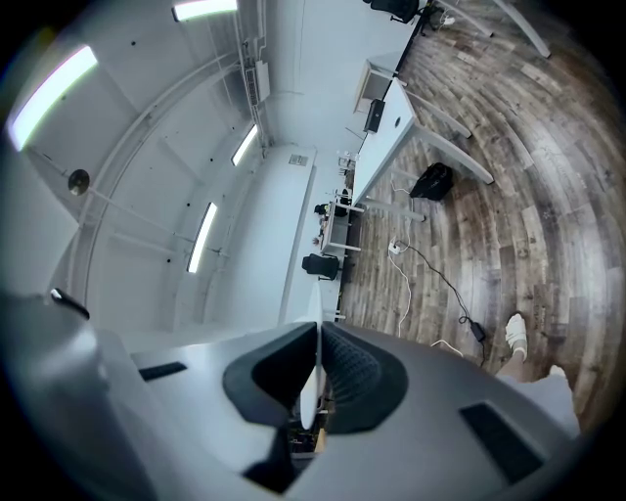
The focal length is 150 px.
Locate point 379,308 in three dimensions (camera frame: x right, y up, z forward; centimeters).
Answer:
(80.3, -77.3, 179.1)

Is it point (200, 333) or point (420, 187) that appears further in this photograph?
point (200, 333)

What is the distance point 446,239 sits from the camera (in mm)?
964

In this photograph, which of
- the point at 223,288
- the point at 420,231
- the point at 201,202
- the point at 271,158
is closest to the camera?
the point at 420,231

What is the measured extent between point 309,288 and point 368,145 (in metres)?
3.114

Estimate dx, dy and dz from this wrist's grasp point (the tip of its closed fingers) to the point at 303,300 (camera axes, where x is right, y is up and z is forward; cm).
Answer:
(-33.3, -116.7, 331.7)

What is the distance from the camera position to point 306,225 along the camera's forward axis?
12.568 feet

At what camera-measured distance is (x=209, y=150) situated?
2.236 metres

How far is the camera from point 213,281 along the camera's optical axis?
9.594ft

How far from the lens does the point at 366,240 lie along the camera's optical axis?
108.50 inches

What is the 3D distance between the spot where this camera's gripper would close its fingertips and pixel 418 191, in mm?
1416

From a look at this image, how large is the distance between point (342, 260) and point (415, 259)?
244.1 centimetres

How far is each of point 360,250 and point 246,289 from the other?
272.0 cm

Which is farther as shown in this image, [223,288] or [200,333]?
[223,288]

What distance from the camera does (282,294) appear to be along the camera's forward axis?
3314mm

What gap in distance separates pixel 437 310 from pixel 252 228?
3818 mm

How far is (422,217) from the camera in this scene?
1.252 metres

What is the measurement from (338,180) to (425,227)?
3557 mm

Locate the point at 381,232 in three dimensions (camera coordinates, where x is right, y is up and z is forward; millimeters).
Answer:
(994, 274, 2183)

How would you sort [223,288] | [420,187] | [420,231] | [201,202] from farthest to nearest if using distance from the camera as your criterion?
1. [223,288]
2. [201,202]
3. [420,231]
4. [420,187]

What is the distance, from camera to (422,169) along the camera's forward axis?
4.338 feet

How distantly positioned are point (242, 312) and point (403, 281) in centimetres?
337.8

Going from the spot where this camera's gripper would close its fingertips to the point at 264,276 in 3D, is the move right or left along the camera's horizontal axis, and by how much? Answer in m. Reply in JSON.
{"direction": "left", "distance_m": 1.251}

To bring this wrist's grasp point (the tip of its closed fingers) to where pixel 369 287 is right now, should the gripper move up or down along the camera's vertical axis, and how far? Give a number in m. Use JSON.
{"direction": "down", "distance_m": 0.536}

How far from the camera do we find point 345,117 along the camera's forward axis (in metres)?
3.147

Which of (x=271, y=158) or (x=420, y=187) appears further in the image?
(x=271, y=158)

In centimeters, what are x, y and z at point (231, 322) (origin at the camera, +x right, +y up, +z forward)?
(-206.7, -173.0, 303.1)
